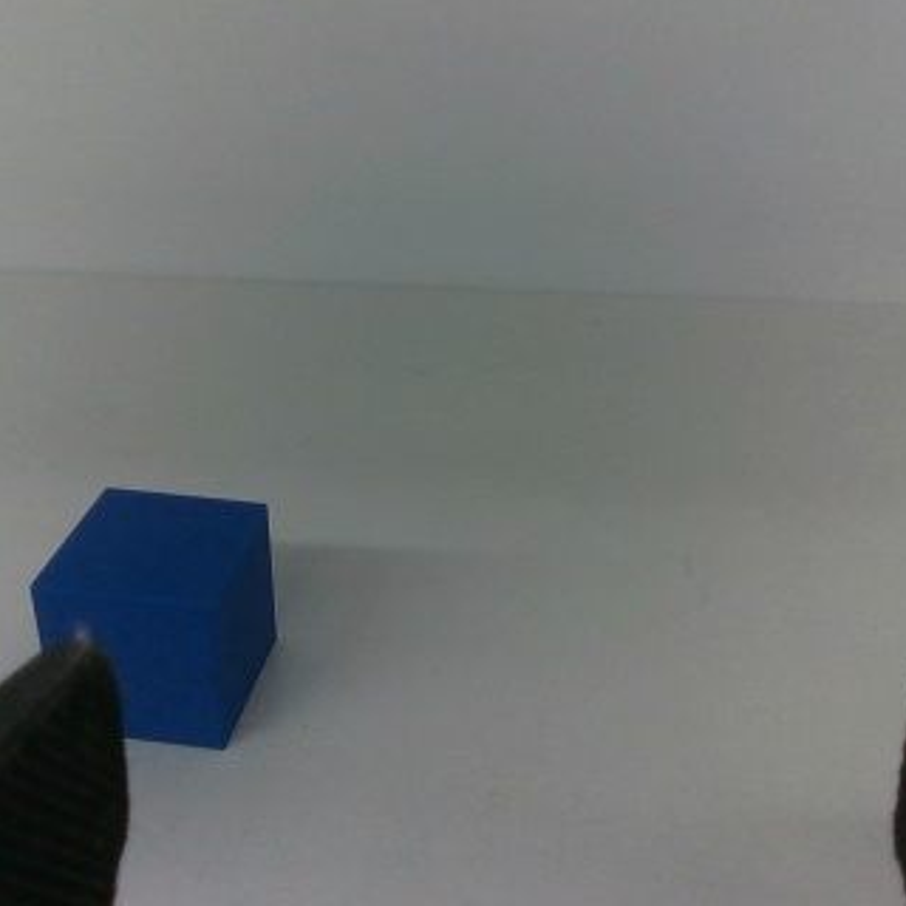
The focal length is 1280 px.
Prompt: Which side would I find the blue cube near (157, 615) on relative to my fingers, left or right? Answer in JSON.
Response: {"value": "left"}

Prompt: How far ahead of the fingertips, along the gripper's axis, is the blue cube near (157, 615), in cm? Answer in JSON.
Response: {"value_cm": 19.6}

